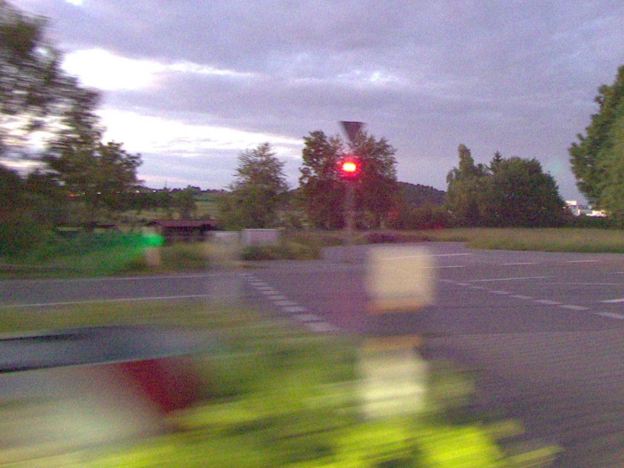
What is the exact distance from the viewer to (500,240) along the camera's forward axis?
28339 mm

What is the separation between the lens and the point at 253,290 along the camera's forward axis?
10788 millimetres

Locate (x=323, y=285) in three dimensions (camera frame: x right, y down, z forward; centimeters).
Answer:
(28, 97, 1156)

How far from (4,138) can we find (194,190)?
5453cm

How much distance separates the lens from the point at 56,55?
56.4 ft

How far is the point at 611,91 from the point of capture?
34.6 meters

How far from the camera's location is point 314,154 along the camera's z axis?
78809mm

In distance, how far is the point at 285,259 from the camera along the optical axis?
59.5 ft

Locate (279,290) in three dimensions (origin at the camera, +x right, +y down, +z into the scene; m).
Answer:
(-0.55, 1.00, 10.83)

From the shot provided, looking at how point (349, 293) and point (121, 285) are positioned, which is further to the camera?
point (121, 285)

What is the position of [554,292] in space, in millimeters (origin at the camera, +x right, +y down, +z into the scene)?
(4542, 1059, 10235)

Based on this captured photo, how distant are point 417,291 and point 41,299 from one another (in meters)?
6.22

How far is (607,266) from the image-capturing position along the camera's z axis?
623 inches

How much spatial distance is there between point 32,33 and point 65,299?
28.7 feet

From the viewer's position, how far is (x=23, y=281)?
41.3 feet

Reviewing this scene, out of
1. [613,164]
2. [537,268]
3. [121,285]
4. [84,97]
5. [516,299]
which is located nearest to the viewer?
[516,299]

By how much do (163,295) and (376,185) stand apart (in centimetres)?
6997

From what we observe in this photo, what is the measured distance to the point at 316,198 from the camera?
79495 mm

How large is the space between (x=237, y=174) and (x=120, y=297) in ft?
208

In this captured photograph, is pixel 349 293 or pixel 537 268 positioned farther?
pixel 537 268

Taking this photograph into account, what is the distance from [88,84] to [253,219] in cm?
3041

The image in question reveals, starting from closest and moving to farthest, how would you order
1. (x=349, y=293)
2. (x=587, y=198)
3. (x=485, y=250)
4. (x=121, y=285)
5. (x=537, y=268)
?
(x=349, y=293) → (x=121, y=285) → (x=537, y=268) → (x=485, y=250) → (x=587, y=198)

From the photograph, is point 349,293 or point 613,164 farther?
point 613,164
